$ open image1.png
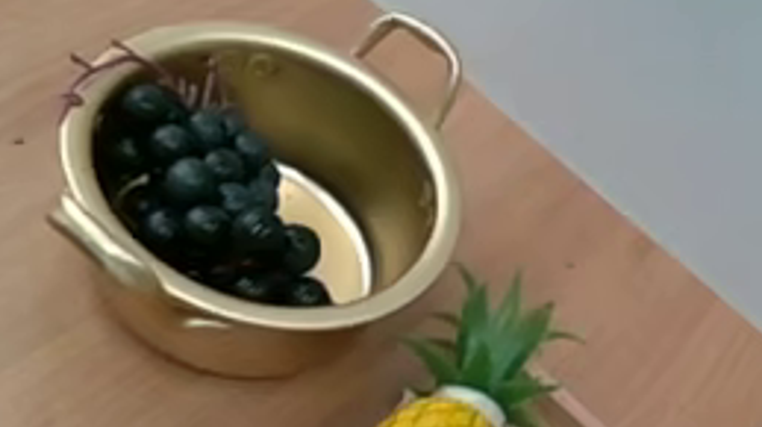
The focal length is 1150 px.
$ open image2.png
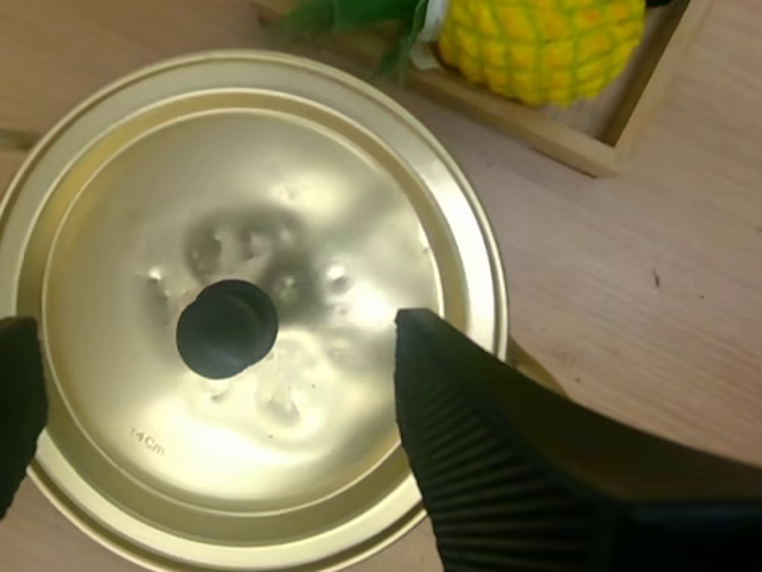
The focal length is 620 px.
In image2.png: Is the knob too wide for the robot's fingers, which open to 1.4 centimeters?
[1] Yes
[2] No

1

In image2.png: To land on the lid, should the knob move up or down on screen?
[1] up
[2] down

1

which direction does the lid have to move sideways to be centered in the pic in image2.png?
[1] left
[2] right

2

